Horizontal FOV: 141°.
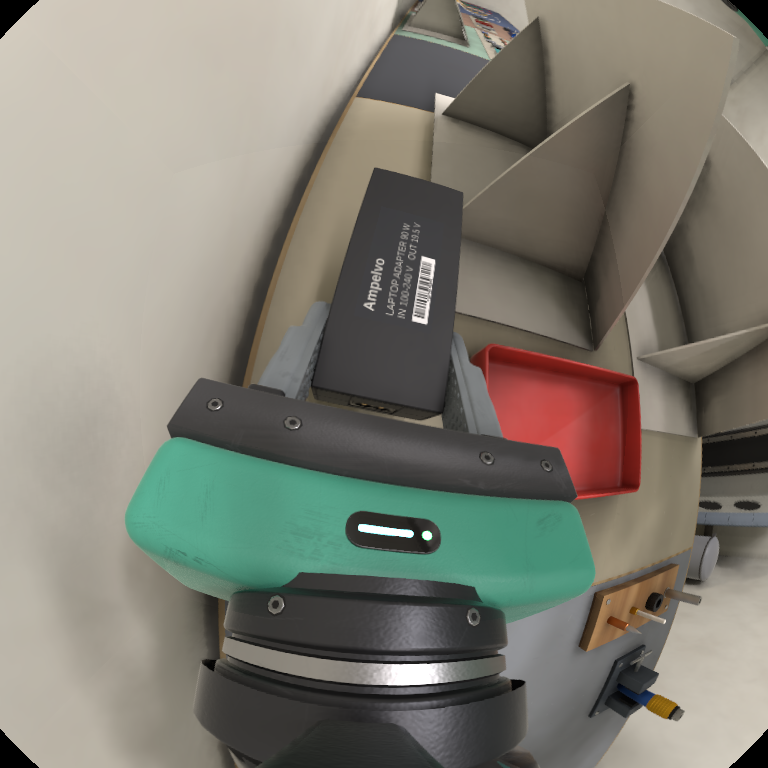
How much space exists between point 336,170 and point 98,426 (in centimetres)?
30.7

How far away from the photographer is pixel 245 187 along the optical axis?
0.153 m

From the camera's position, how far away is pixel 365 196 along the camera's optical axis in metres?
0.151

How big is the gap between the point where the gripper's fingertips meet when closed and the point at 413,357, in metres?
0.033

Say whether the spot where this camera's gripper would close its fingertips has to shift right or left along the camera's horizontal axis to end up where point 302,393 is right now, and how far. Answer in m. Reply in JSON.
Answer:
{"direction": "left", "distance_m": 0.030}

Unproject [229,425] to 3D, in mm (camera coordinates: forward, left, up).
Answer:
(66, 36, -10)

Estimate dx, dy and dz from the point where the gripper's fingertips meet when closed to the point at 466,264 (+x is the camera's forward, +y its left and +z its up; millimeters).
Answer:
(98, -74, 81)

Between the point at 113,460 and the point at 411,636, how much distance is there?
0.117 meters

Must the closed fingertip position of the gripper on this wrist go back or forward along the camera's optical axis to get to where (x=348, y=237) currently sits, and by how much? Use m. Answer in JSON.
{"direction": "forward", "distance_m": 0.087}

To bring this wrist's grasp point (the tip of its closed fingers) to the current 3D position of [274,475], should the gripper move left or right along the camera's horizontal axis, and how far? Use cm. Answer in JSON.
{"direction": "left", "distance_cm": 2.3}

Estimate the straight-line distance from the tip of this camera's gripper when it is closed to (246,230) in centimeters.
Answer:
12.2

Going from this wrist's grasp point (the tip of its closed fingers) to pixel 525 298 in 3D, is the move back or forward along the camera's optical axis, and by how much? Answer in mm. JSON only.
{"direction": "forward", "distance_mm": 103}

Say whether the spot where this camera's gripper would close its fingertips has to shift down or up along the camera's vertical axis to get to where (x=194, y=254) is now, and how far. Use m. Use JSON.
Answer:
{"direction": "up", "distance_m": 0.035}

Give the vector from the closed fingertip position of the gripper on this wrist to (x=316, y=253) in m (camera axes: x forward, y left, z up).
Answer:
(0.078, 0.057, 0.082)

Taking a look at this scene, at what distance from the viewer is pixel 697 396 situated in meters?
0.298

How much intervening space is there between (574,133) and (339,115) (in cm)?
36.0

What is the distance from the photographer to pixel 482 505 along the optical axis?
0.065m

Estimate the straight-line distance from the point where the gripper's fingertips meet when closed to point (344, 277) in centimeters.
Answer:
3.8

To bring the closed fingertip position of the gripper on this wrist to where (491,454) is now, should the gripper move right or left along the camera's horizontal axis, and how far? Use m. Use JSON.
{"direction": "right", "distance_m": 0.028}

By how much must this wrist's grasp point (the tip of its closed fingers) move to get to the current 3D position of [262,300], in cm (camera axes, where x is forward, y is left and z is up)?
(9.5, 11.0, 4.7)
